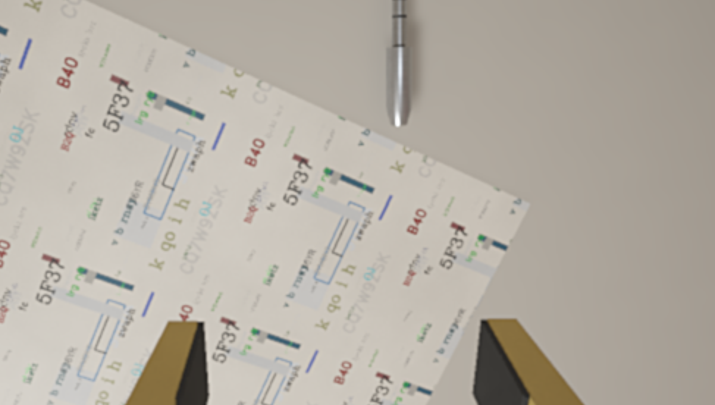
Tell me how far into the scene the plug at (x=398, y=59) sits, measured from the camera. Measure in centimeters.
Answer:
26.5 centimetres
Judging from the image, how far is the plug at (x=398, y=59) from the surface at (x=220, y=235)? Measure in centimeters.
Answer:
11.3 centimetres
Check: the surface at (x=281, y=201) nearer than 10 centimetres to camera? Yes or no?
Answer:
no
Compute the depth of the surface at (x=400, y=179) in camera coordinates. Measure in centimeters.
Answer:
28.9 centimetres
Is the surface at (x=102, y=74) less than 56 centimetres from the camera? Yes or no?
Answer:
yes
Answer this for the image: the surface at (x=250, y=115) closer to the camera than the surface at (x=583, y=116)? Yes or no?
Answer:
yes
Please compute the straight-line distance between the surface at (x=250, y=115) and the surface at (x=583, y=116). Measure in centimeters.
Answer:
16.3 centimetres
